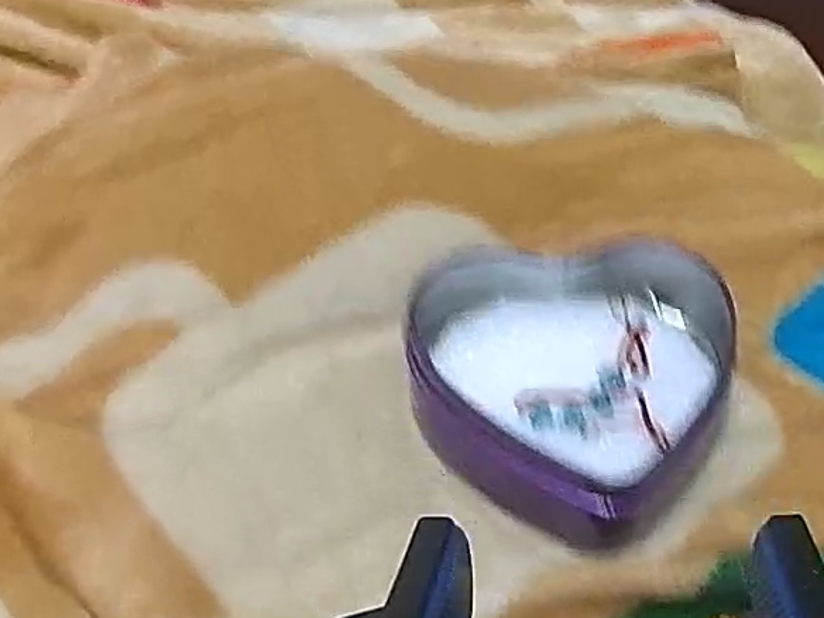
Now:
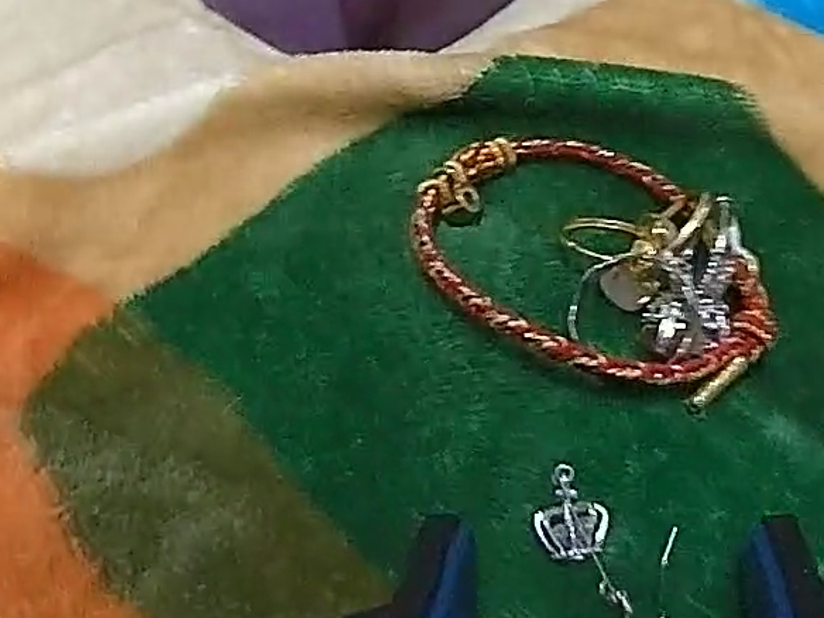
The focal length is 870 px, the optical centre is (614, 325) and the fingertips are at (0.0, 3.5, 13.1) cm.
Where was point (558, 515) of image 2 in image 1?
out of view
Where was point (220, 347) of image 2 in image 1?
out of view
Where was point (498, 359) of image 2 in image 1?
out of view
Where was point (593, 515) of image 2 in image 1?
out of view
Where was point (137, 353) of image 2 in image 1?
out of view
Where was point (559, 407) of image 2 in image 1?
out of view
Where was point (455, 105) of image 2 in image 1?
[691, 602]
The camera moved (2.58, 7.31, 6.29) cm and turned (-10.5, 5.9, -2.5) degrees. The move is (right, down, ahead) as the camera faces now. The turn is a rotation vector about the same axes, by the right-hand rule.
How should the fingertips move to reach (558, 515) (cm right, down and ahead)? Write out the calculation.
Same point in image 1: out of view, so can't triangulate
Depth by eye ≈ 12.4 cm
Right of the camera = (x - centre x) * depth / focal length = (558 - 614) * 12.4 / 870 = -0.8 cm
Down from the camera = (y - centre y) * depth / focal length = (515 - 325) * 12.4 / 870 = 2.7 cm
From the fingertips = (right, down, depth) - fingertips = (-0.8, 2.7, 12.4) - (0.0, 3.5, 13.1) = (-0.8, -0.8, -0.7) cm
If I closed now, would that point be between the fingertips? yes
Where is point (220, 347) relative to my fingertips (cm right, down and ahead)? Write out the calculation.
Same point in image 1: out of view, so can't triangulate
Depth by eye ≈ 12.8 cm
Right of the camera ≈ -6.2 cm
Down from the camera ≈ 0.4 cm
From the fingertips = (right, down, depth) - fingertips = (-6.2, 0.4, 12.8) - (0.0, 3.5, 13.1) = (-6.2, -3.1, -0.3) cm
If I closed now, would that point be between the fingertips? no
